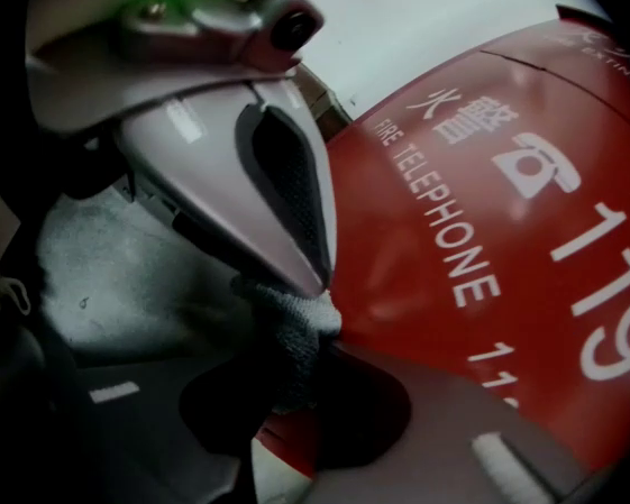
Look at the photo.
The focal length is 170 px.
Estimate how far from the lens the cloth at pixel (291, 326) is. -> about 71 mm
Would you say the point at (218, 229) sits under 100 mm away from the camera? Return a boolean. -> true
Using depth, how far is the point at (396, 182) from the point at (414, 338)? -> about 102 mm
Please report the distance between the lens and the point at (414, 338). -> about 70 mm
